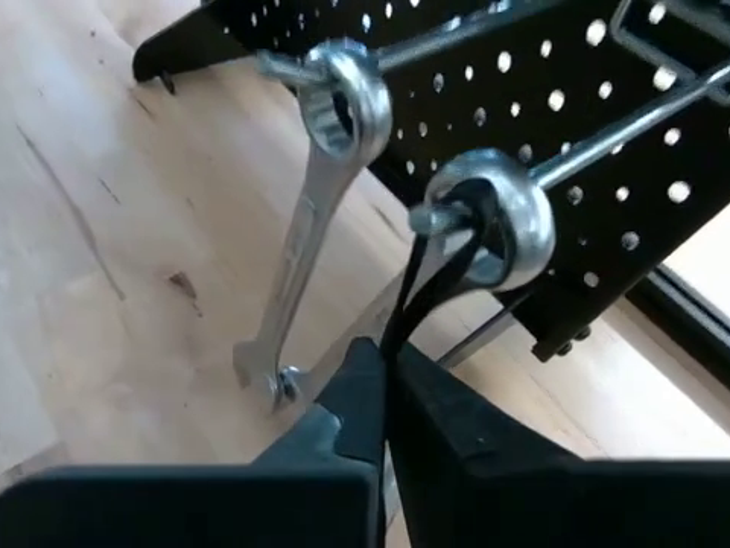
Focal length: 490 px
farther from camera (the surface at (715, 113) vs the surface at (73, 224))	surface at (73, 224)
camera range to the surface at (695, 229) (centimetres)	16
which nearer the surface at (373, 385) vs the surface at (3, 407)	surface at (373, 385)
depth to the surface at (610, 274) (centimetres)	19
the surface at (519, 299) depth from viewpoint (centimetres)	21
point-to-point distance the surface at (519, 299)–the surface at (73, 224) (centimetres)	21
